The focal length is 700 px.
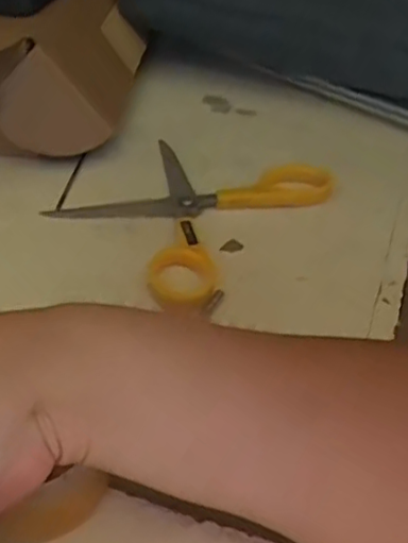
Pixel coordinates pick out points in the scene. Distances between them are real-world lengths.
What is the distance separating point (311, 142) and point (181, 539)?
14.56 inches

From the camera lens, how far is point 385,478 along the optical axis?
0.256 metres

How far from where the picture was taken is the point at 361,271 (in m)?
0.428

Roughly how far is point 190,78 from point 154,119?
3.48 inches

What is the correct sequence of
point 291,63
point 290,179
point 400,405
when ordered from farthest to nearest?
point 291,63 → point 290,179 → point 400,405

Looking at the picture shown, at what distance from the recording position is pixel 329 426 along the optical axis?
250 mm

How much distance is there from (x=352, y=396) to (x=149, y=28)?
1.416 ft

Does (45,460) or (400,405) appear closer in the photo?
(45,460)

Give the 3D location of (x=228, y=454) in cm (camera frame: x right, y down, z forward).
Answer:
(0.9, 6.3, 23.8)

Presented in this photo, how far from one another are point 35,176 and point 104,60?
0.387 feet

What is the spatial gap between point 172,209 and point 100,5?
0.671 feet

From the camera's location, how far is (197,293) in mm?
394

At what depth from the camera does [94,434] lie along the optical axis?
224 millimetres

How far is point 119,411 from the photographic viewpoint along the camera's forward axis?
8.80 inches

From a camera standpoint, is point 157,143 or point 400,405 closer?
point 400,405

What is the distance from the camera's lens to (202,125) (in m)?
0.540

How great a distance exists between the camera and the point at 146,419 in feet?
0.742

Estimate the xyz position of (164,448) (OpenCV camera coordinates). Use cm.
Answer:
(-1.3, 5.9, 23.2)

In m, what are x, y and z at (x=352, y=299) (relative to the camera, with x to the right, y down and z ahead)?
(0.087, 0.016, 0.414)

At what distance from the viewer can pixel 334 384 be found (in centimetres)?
26.1

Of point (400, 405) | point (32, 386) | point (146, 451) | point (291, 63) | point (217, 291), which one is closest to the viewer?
point (32, 386)

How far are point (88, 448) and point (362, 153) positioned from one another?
1.247 feet

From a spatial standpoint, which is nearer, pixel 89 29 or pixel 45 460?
pixel 45 460
